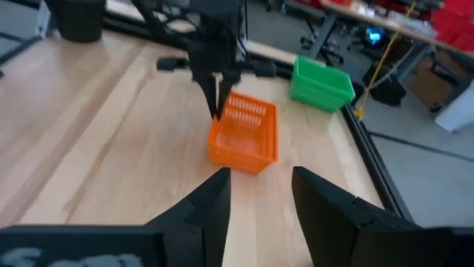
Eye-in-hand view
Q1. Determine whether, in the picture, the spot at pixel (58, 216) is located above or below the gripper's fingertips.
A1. below

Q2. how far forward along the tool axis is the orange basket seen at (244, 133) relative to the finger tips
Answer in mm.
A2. 344 millimetres

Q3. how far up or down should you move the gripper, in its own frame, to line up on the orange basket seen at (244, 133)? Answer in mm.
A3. 106 millimetres down

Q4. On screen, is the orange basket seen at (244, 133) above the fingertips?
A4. yes

